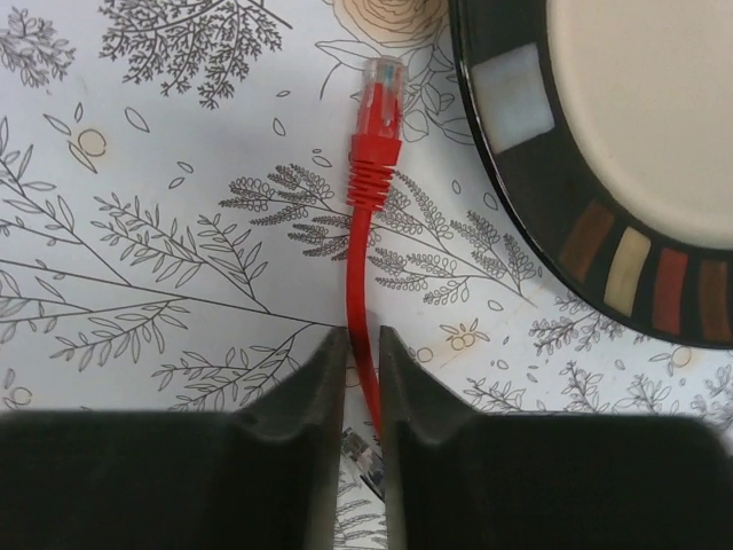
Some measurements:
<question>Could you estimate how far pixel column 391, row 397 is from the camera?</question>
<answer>9.3 cm</answer>
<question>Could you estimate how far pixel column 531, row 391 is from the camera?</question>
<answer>17.2 cm</answer>
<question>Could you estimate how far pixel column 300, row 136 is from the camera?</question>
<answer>13.6 cm</answer>
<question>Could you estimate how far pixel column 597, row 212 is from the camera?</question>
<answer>13.8 cm</answer>
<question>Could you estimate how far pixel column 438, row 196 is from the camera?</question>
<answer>14.7 cm</answer>
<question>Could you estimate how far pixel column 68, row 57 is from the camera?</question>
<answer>12.1 cm</answer>
